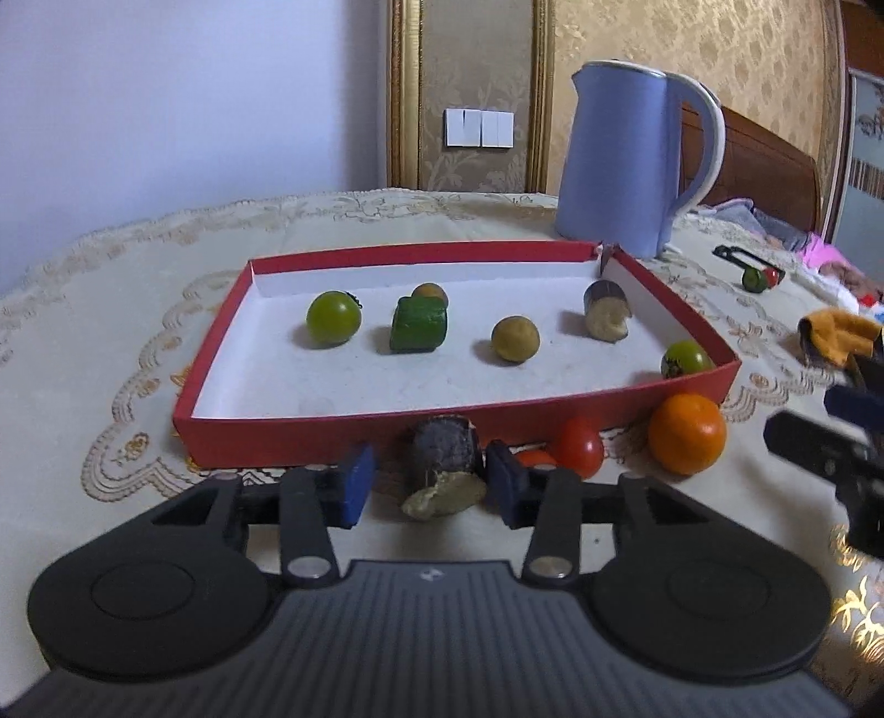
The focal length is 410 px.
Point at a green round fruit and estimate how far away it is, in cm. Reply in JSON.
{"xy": [336, 312], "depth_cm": 24.8}
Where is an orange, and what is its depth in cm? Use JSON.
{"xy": [685, 429], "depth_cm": 16.6}
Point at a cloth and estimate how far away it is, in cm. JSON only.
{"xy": [103, 332], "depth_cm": 27.7}
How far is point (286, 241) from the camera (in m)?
0.433
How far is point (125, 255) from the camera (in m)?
0.425
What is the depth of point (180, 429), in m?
0.158
